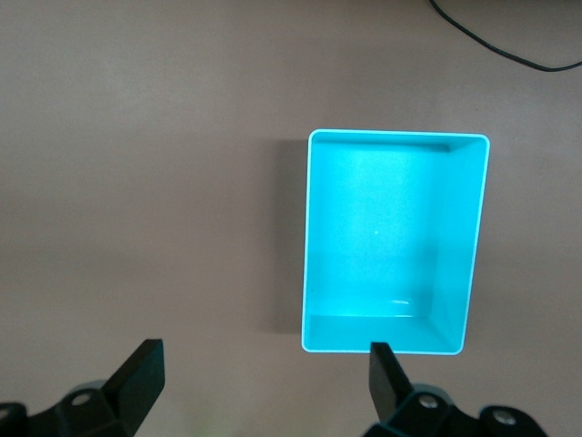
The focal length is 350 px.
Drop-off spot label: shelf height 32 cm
[request] What margin of depth does point (48, 390) have over point (500, 55)?
[reply] About 9.7 centimeters.
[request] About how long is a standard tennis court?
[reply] A standard tennis court is about 23.8 metres long.
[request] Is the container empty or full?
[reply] It looks empty.
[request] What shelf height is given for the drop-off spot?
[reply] 32 cm
[request] please estimate depth for the turquoise bin seen at (395, 242)
[reply] About 58.6 centimeters.
[request] The turquoise bin seen at (395, 242) and point (310, 89): distance?
[reply] About 28.1 centimeters.
[request] Depth reading at point (459, 337)?
[reply] About 49.8 centimeters.
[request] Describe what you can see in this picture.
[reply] A bright blue rectangular container sits on a plain grey-brown surface, seen from above. Two black gripper fingers reach in from the bottom edge, and a thin dark cable curves across the top right corner.
